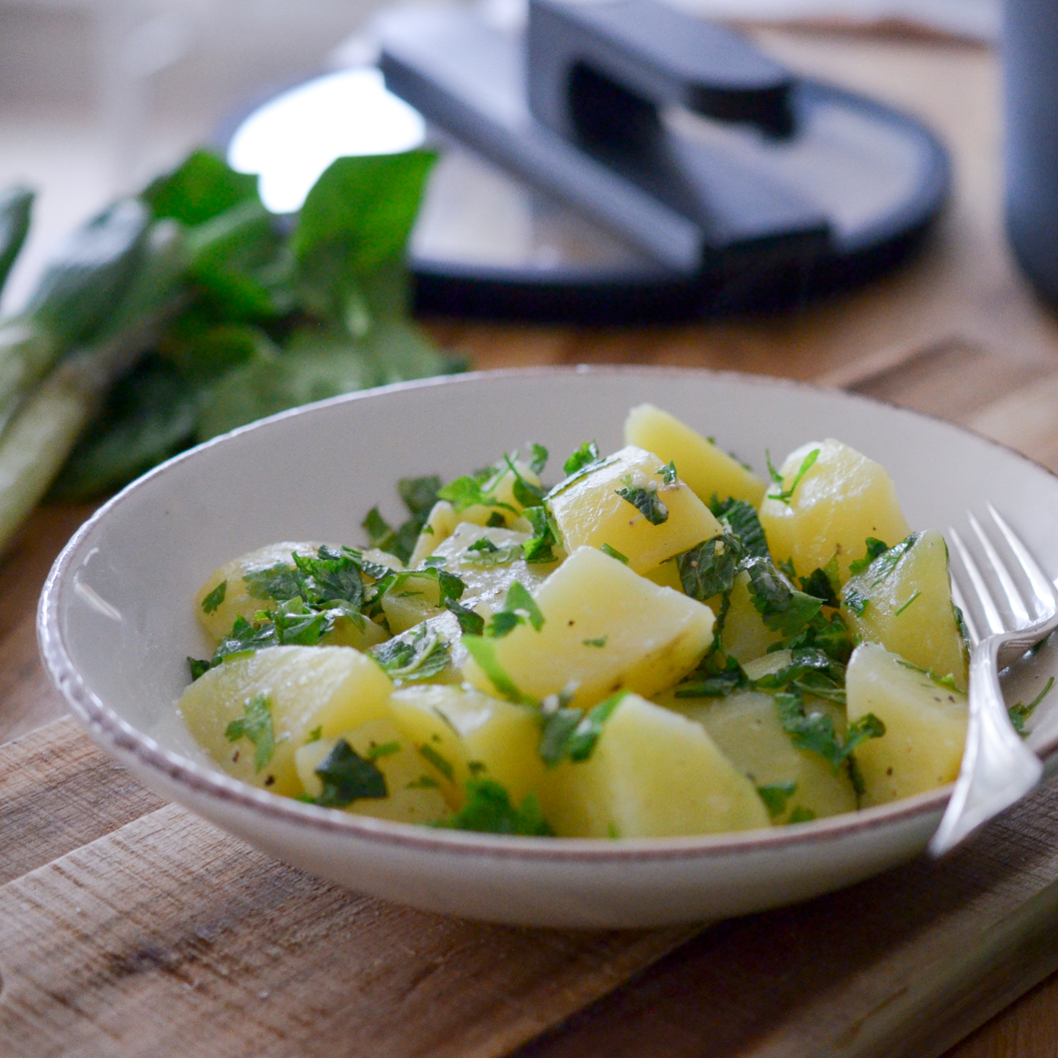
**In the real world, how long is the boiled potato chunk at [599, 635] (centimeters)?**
4.5

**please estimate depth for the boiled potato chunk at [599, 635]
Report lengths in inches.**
16.1

